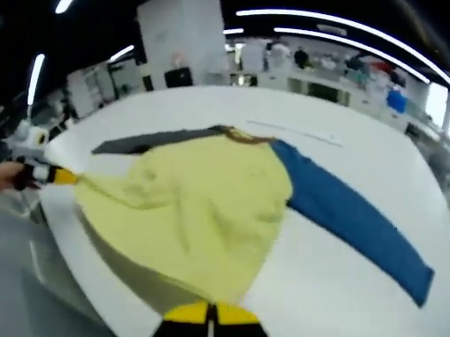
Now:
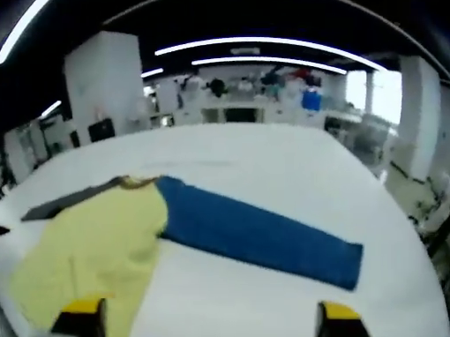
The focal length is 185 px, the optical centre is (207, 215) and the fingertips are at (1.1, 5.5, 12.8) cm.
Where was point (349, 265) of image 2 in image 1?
[423, 284]
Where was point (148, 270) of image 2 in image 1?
[270, 231]
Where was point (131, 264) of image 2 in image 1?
[251, 221]
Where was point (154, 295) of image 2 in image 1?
[279, 261]
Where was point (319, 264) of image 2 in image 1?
[404, 273]
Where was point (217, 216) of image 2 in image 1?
[336, 198]
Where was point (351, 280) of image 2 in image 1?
[421, 298]
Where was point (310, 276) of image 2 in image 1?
[399, 282]
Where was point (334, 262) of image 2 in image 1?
[414, 276]
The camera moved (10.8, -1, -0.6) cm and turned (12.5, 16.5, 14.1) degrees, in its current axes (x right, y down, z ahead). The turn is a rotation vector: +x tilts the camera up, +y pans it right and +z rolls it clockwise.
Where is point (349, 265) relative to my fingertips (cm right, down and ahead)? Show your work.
Match in image 1: (423, 284)
Lens distortion: too large to triangulate
Estimated depth: about 18.6 cm
Right of the camera: about 18.9 cm
Down from the camera: about 6.7 cm
Offset = (right, down, depth) - fingertips = (18.9, 6.7, 18.6) - (1.1, 5.5, 12.8) = (17.8, 1.2, 5.8) cm
Is that point where the fingertips would close? no
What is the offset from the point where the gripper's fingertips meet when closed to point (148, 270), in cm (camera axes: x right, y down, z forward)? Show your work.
Match in image 1: (270, 231)
Lens distortion: too large to triangulate
Estimated depth: about 22.6 cm
Right of the camera: about -7.7 cm
Down from the camera: about 7.2 cm
Offset = (right, down, depth) - fingertips = (-7.7, 7.2, 22.6) - (1.1, 5.5, 12.8) = (-8.8, 1.7, 9.8) cm
Is that point where the fingertips would close? no
